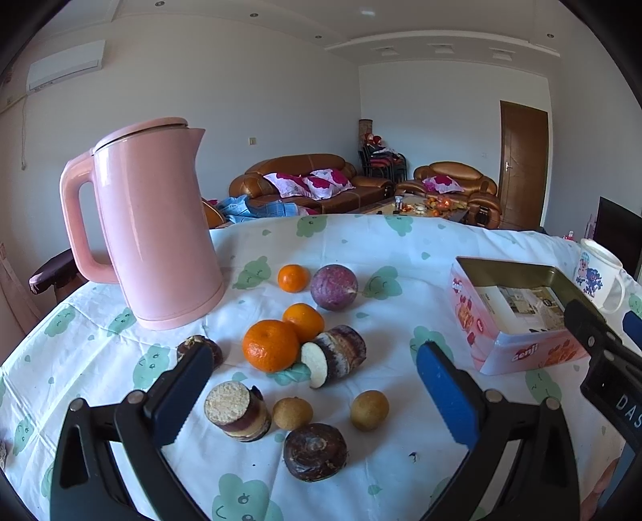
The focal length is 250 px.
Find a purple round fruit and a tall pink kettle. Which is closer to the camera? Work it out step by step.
Purple round fruit: pixel (333, 286), depth ≈ 25.0 cm
Tall pink kettle: pixel (141, 172), depth ≈ 18.5 cm
Compare the depths: 18.5 < 25.0
Closer: tall pink kettle
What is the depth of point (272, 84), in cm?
241.8
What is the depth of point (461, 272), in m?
0.243
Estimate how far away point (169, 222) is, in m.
0.224
